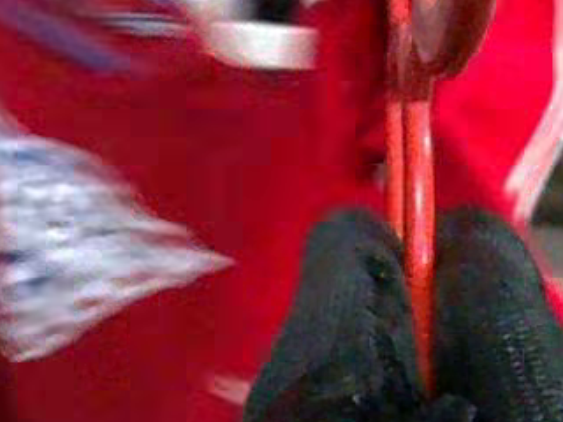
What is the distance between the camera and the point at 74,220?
432mm

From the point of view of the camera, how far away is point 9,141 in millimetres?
423

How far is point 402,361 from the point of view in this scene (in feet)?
0.212

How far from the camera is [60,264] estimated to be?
45.4cm

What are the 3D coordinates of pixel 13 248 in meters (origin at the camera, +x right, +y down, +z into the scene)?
(-0.167, 0.023, 0.470)

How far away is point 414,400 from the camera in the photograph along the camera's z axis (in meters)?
0.063

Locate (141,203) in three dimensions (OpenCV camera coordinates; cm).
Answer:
(-7.4, -0.5, 39.6)

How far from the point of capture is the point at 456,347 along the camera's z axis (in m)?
0.068

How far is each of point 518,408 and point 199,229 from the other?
1.054ft

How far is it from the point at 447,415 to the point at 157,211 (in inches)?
13.36

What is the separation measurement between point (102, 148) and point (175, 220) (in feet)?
0.176

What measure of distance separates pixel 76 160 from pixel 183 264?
0.271ft

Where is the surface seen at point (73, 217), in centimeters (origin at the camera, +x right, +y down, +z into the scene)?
(-12.0, 0.3, 43.1)

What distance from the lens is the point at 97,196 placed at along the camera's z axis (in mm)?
414

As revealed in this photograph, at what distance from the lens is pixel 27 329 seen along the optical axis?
1.626ft

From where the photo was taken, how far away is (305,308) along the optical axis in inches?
2.79
